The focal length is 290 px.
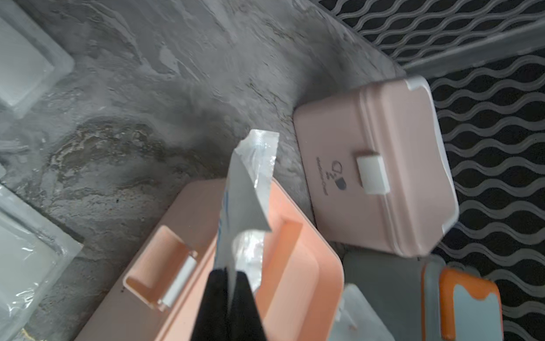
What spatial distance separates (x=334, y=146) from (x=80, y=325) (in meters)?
0.355

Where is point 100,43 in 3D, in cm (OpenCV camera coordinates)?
(-18.8, -12.8, 28.3)

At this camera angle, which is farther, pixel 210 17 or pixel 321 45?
pixel 321 45

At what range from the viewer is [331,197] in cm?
47.1

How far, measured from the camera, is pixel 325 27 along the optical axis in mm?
573

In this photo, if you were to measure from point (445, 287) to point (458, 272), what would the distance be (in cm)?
4.7

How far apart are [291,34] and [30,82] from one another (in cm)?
40.0

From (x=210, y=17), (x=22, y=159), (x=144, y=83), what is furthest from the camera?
(x=210, y=17)

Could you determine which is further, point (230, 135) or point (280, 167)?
point (280, 167)

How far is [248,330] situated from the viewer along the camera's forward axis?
0.074m

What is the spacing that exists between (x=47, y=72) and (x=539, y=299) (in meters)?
0.836

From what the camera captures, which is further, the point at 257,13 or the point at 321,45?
the point at 321,45

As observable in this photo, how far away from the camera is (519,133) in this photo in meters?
0.685

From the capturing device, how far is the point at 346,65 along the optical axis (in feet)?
2.027

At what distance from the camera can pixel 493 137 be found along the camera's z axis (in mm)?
716

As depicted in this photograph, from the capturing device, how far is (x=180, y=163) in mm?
346

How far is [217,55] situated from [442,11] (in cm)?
51.0

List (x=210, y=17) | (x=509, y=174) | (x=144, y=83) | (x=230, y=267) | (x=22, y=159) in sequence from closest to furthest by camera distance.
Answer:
(x=230, y=267) → (x=22, y=159) → (x=144, y=83) → (x=210, y=17) → (x=509, y=174)

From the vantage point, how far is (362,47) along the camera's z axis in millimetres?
670

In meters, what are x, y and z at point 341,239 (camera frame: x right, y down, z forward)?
(0.099, 0.092, 0.482)

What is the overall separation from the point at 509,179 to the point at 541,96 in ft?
0.564

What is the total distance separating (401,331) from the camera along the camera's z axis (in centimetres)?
45.6

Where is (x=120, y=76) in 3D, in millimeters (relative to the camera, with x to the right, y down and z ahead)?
(-170, -97, 297)
